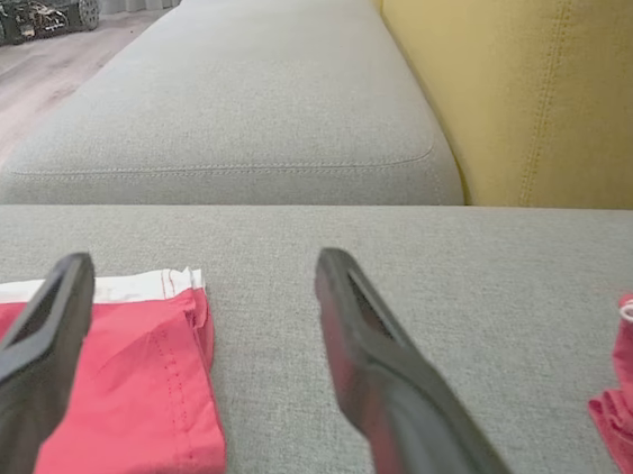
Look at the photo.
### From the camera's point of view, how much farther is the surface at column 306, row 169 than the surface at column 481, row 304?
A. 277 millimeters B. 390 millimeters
A

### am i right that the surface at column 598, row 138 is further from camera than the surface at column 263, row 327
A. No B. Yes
B

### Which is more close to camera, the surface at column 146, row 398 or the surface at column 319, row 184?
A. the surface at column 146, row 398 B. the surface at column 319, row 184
A

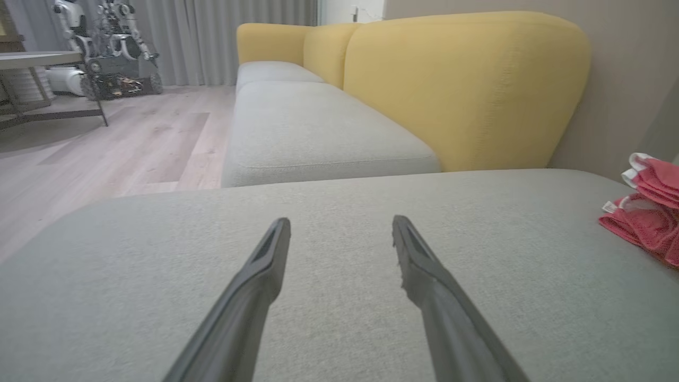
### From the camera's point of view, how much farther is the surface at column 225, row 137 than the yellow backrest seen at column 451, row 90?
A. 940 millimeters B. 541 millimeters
A

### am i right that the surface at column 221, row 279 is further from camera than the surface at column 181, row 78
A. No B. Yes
A

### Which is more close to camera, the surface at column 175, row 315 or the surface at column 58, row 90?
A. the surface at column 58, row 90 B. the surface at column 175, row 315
B

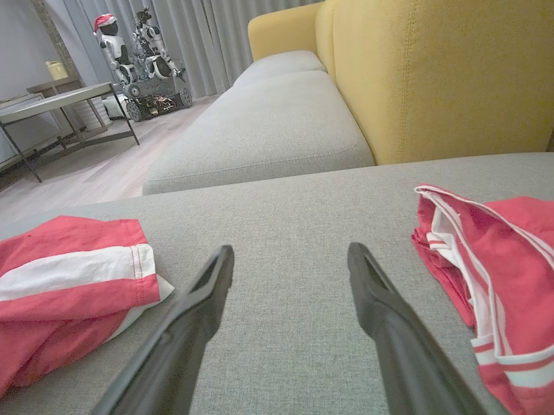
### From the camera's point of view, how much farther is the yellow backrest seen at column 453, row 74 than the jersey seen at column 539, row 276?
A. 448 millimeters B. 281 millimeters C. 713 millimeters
B

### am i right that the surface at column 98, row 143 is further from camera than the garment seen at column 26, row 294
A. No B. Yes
B

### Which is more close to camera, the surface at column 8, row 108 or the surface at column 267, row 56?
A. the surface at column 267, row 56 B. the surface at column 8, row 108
B

